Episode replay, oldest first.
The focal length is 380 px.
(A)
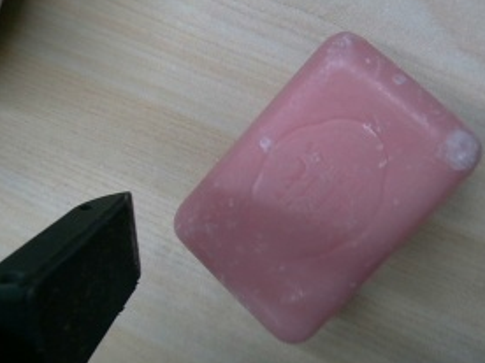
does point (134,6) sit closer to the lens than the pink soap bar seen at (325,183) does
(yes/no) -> No.
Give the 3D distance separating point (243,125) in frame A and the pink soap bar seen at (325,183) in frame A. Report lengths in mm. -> 47 millimeters.
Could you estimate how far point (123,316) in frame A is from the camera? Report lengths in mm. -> 148 millimeters.
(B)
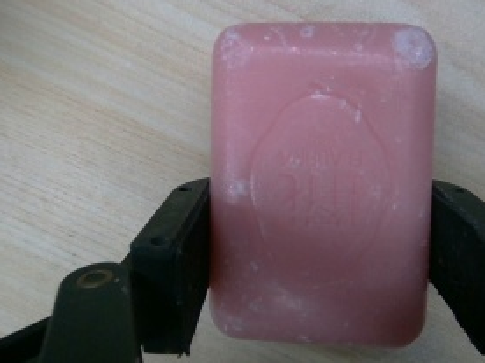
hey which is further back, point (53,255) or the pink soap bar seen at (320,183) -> Point (53,255).
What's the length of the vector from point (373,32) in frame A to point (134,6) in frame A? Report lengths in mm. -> 88 millimeters.
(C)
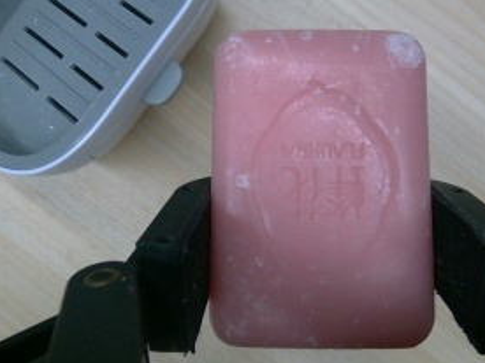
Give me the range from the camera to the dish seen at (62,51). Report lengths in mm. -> 165 millimeters.
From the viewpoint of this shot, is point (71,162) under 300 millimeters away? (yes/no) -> Yes.
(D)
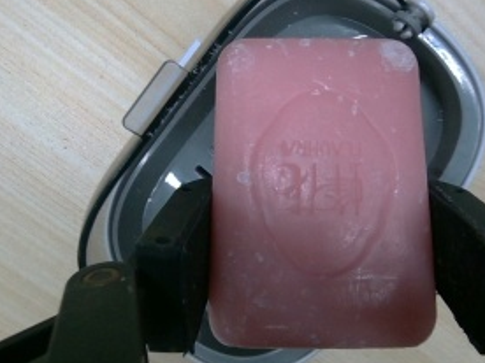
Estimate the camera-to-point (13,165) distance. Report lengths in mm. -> 170 millimeters.
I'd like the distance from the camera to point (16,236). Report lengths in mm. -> 176 millimeters.
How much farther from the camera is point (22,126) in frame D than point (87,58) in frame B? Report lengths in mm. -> 42 millimeters.
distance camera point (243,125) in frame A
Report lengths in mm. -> 135 millimeters.
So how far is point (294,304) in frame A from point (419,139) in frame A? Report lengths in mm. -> 54 millimeters.
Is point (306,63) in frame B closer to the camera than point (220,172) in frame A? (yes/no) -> Yes.
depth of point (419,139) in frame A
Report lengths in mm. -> 92 millimeters.
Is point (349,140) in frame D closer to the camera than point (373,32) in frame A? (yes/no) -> Yes.
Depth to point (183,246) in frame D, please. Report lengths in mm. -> 71 millimeters.
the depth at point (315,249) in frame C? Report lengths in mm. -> 83 millimeters.
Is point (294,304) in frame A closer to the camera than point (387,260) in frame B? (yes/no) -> No.
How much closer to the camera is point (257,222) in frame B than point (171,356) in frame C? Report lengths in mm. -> 116 millimeters.
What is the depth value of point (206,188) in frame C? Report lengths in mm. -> 95 millimeters.
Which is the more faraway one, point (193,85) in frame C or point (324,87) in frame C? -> Point (193,85) in frame C.
